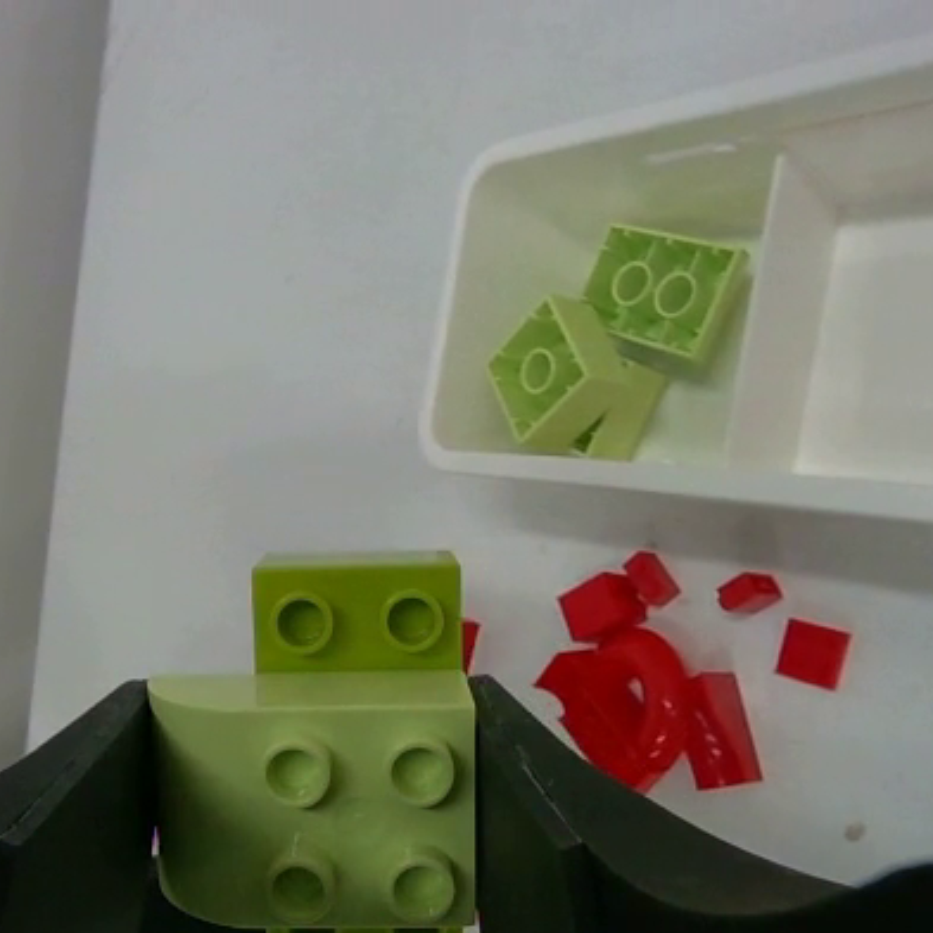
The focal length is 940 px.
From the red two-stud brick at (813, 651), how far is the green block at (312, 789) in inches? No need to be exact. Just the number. 7
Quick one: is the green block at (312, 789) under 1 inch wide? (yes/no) No
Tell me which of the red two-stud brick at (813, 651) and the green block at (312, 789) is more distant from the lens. red two-stud brick
